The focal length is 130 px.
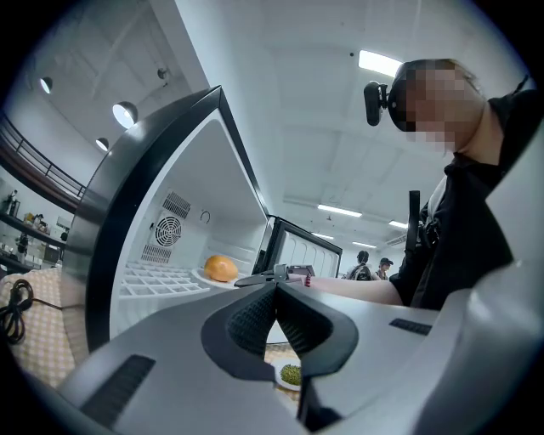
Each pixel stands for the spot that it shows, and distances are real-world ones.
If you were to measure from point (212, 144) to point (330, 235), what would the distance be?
6.411 m

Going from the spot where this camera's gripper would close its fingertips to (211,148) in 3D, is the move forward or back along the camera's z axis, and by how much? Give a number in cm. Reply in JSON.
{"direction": "forward", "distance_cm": 6.1}

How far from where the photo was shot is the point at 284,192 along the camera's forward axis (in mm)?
4393

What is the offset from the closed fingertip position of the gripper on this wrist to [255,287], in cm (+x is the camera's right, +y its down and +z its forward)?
(-2.3, 0.3, -1.4)

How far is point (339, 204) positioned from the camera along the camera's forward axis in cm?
404.3

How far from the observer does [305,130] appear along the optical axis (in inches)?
92.27

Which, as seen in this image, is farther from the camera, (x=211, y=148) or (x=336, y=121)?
(x=336, y=121)

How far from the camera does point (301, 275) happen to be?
275 millimetres

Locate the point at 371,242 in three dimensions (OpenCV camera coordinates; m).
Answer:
(4.852, 1.219, 5.452)

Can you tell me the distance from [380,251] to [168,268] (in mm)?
7963

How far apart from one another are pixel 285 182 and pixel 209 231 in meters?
3.726

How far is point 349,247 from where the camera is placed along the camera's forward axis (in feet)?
18.906

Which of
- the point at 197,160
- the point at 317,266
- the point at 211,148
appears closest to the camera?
the point at 211,148

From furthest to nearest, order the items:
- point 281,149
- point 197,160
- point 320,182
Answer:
point 320,182, point 281,149, point 197,160

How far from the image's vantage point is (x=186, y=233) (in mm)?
351

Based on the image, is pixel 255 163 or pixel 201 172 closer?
pixel 201 172

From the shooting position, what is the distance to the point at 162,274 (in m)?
0.204

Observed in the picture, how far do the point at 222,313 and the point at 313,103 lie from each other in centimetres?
286.6

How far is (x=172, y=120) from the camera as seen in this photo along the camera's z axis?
7.8cm

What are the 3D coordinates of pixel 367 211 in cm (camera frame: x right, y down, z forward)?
(324.9, -24.5, 386.3)

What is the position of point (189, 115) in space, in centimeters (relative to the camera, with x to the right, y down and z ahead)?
(-8.1, -10.0, 9.0)

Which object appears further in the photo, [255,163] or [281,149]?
[281,149]

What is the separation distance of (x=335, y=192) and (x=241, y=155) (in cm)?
402.5

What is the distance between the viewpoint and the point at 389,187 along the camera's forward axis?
2732 millimetres

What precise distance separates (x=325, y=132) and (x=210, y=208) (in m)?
2.837

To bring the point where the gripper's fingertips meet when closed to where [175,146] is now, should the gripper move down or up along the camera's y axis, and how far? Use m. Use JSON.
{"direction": "up", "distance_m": 0.119}

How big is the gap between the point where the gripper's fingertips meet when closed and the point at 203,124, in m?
0.178
